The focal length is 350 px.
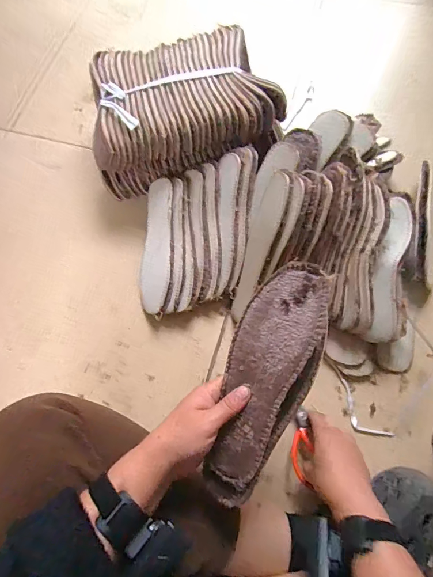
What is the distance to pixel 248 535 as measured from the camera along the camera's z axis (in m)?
0.446

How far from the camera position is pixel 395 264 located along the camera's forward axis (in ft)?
1.794

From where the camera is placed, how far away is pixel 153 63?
25.69 inches

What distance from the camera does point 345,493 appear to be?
41.4 centimetres

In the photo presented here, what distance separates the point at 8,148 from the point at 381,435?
3.164 feet

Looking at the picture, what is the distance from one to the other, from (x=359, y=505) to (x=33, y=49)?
1416 millimetres

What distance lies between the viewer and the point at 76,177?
0.853 m

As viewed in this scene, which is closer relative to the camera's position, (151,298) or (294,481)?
(294,481)

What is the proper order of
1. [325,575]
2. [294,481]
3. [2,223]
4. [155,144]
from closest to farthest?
[325,575]
[294,481]
[155,144]
[2,223]

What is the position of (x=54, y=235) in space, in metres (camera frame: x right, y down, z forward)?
(-0.362, -0.119, 0.791)

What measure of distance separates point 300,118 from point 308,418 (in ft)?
2.047

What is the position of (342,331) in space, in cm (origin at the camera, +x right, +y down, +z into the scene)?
(20.4, 7.0, 57.3)

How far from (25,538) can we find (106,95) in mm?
650

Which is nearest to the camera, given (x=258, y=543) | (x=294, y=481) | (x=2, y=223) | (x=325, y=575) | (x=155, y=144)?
(x=325, y=575)

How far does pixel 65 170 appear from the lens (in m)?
0.853

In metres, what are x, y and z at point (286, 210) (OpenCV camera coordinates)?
(0.100, -0.111, 0.506)

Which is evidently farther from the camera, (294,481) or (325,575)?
(294,481)

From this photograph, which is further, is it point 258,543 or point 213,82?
point 213,82

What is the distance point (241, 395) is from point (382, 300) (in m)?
0.296

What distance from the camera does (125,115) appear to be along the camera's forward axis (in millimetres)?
610

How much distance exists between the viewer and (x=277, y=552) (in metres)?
0.442

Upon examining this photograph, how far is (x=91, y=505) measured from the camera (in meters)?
0.326

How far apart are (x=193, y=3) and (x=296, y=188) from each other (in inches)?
33.34
